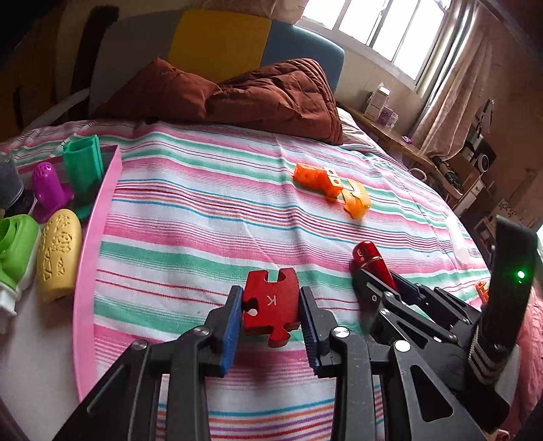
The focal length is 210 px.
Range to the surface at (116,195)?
about 15.3 centimeters
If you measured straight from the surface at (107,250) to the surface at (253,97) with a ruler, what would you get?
about 31.5 centimeters
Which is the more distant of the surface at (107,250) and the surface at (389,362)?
the surface at (107,250)
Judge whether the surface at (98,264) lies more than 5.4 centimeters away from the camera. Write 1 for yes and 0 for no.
1
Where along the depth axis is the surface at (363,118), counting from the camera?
about 86.2 centimeters
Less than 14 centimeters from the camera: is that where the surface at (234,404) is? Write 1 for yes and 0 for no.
1
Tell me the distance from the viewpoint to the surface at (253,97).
about 29.4 centimeters
